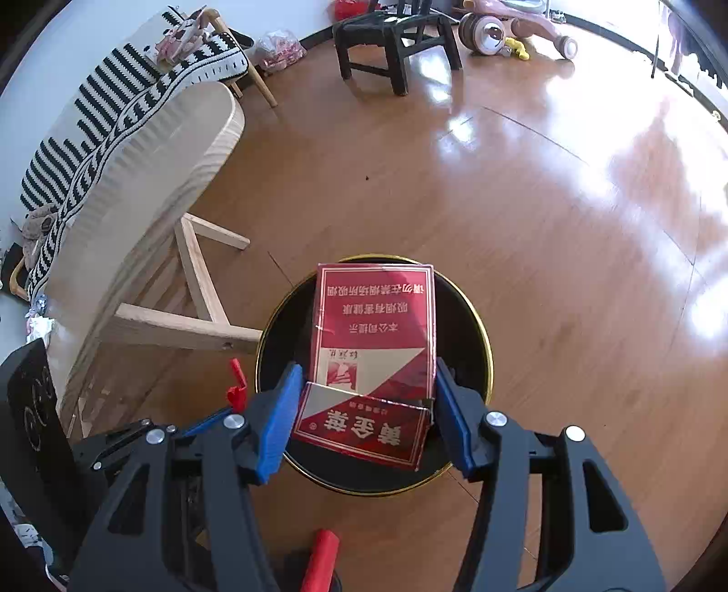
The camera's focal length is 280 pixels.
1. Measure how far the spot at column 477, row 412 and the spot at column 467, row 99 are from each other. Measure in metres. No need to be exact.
Estimated: 1.01m.
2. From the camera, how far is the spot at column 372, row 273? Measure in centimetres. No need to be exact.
13cm or so.
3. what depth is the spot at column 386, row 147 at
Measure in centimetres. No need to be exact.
That's 72cm.
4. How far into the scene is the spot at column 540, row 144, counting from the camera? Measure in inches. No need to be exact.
I'd estimate 23in.
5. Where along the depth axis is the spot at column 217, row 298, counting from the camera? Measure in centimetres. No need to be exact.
About 43cm.
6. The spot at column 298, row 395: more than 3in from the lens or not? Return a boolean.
true
